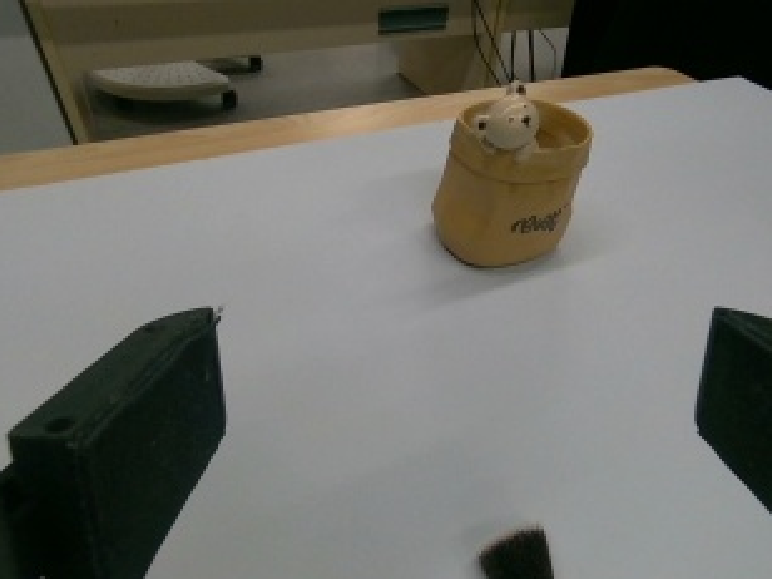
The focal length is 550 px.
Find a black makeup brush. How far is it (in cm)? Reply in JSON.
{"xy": [520, 565], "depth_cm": 19.7}
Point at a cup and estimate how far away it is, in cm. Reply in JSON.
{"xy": [512, 189], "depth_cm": 29.4}
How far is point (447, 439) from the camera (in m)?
0.240
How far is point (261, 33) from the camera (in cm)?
136.6
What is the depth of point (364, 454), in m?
0.232
